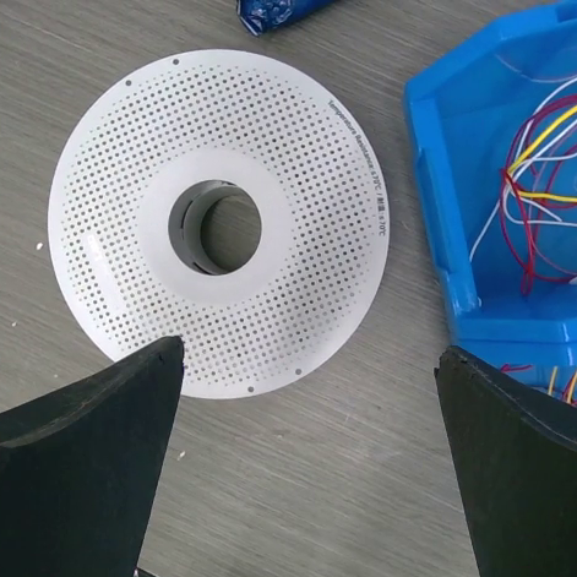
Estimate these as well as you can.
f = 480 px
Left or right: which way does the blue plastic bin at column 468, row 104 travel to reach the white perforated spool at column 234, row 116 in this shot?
left

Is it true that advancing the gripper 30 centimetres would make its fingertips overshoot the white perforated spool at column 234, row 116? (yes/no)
yes

